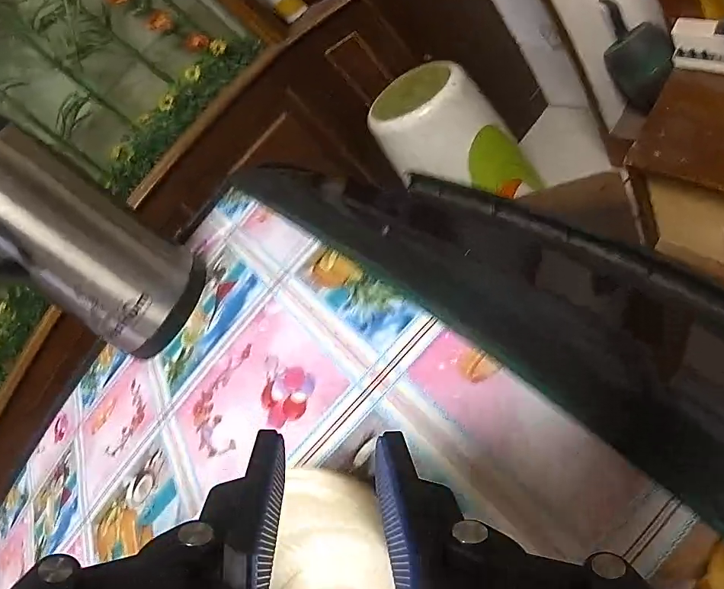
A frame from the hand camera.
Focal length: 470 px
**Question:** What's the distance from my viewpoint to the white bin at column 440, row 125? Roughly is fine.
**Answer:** around 40 inches

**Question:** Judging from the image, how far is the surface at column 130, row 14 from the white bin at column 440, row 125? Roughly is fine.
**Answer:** around 35 inches

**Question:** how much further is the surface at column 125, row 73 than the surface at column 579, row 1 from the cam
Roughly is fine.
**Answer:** around 7 inches

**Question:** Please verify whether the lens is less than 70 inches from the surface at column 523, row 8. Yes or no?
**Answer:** yes

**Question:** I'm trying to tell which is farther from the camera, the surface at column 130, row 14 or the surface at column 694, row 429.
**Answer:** the surface at column 130, row 14

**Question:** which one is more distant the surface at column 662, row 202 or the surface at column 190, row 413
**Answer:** the surface at column 662, row 202

